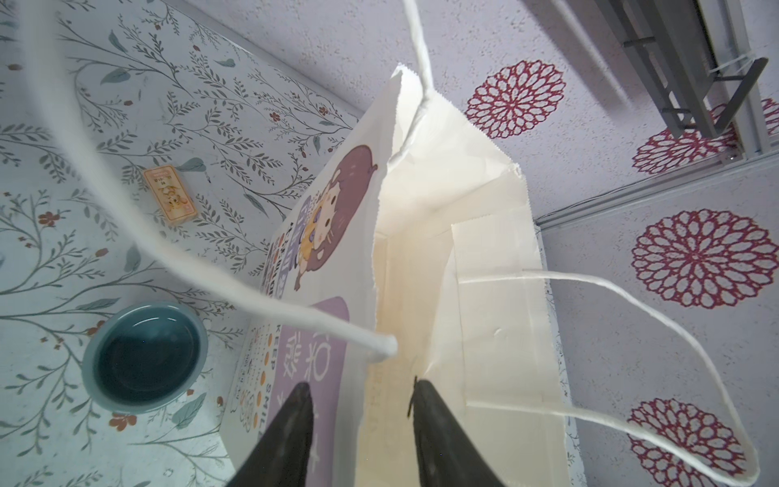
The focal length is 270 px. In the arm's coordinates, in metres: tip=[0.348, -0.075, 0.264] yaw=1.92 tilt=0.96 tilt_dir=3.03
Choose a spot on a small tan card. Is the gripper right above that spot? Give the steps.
Small tan card: pixel (177, 205)
Going straight down, the gripper lands at: (364, 398)
Error right in the picture ≈ -0.085 m
Error up in the picture ≈ 0.155 m
Picture right, in the arm's axes = (cos(yaw), sin(yaw)) = (cos(1.92), sin(1.92)) = (-0.342, 0.940)
Picture up, in the arm's axes = (-sin(yaw), cos(yaw)) = (-0.940, -0.342)
Move = error right · picture right + error up · picture up = -0.085 · (-0.342, 0.940) + 0.155 · (-0.940, -0.342) = (-0.117, -0.133) m
New position = tip + move = (0.348, -0.075) + (-0.117, -0.133) = (0.231, -0.208) m
Distance to move = √((-0.117)² + (-0.133)²) = 0.177 m
Lined up (within 0.02 m)? 0.177 ≥ 0.02, so no
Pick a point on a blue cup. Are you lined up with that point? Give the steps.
Blue cup: pixel (147, 350)
Going straight down, the gripper lands at: (364, 398)
Error right in the picture ≈ -0.081 m
Error up in the picture ≈ 0.017 m
Picture right, in the arm's axes = (cos(yaw), sin(yaw)) = (cos(1.92), sin(1.92)) = (-0.342, 0.940)
Picture up, in the arm's axes = (-sin(yaw), cos(yaw)) = (-0.940, -0.342)
Move = error right · picture right + error up · picture up = -0.081 · (-0.342, 0.940) + 0.017 · (-0.940, -0.342) = (0.012, -0.082) m
New position = tip + move = (0.348, -0.075) + (0.012, -0.082) = (0.360, -0.157) m
Distance to move = √(0.012² + (-0.082)²) = 0.083 m
Lined up (within 0.02 m)? 0.083 ≥ 0.02, so no
